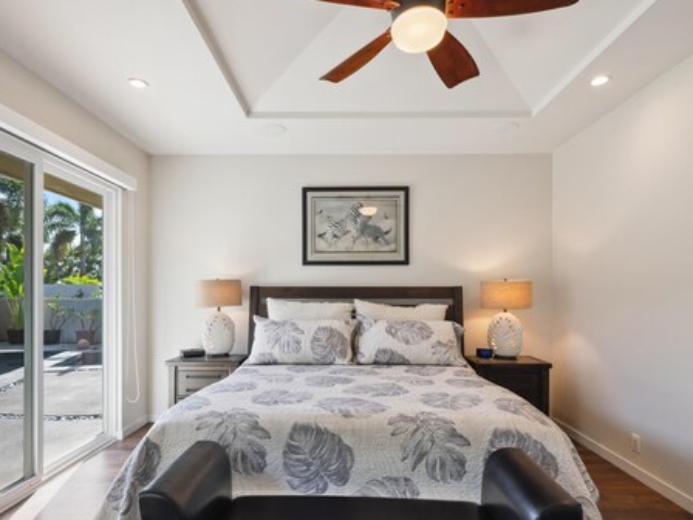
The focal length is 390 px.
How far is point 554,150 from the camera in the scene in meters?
3.67

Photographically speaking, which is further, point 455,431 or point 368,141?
point 368,141

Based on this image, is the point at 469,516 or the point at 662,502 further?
the point at 662,502

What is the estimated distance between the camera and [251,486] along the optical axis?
1567mm

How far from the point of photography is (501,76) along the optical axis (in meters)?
2.83

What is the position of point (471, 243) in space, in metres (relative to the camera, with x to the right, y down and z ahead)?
(1.16, -0.14, 3.66)

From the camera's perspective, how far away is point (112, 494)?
5.11 ft

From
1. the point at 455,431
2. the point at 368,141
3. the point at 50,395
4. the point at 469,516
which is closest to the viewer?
the point at 469,516

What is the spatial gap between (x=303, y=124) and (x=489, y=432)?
2486mm

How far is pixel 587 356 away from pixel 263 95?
3.21 m

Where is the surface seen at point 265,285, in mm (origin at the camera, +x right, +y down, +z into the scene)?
(-767, 253, 3621)

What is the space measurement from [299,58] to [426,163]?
1570 millimetres

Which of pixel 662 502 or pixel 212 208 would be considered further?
pixel 212 208

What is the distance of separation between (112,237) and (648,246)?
158 inches

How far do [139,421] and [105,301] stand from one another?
1.16 meters

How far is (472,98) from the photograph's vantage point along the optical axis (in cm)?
293

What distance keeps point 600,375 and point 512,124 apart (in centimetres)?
203

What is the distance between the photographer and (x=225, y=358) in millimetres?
3172

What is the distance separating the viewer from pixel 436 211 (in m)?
3.69

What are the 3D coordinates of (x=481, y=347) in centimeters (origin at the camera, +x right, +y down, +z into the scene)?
(125, 82, 355)

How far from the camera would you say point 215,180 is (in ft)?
12.2

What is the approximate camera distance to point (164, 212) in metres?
3.70

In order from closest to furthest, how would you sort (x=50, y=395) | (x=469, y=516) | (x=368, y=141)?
(x=469, y=516) → (x=50, y=395) → (x=368, y=141)
